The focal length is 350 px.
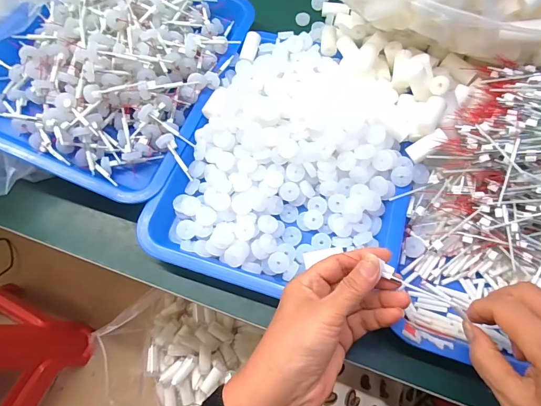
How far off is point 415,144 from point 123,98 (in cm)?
32.5

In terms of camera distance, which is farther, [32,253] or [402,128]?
[32,253]

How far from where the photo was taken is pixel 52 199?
42.6 centimetres

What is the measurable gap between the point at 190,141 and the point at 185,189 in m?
0.055

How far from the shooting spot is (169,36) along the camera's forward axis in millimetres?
433

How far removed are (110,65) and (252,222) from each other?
0.237m

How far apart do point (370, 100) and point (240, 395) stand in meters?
0.317

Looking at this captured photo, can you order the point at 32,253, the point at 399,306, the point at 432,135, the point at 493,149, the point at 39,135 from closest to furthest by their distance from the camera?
the point at 399,306 → the point at 493,149 → the point at 432,135 → the point at 39,135 → the point at 32,253

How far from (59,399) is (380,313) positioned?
3.642 feet

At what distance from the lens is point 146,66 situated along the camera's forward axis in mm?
396

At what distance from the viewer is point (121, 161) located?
1.299ft

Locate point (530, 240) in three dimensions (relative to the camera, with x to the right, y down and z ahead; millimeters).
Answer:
(242, 35, 325)

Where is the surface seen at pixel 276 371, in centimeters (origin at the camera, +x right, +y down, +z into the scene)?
(0.4, 11.1, 23.8)

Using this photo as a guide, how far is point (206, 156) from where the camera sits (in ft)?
1.300

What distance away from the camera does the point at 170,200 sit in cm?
39.5

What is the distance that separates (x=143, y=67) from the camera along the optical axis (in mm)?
388

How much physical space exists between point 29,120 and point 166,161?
0.158 metres

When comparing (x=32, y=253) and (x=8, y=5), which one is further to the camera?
(x=32, y=253)

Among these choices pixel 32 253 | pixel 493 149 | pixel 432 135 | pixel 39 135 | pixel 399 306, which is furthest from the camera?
pixel 32 253

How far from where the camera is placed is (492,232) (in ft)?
1.118

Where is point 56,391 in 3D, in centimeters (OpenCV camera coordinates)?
(-59.8, 52.6, 102.4)

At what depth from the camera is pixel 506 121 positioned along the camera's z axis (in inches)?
12.81

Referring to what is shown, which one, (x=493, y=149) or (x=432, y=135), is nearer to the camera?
(x=493, y=149)
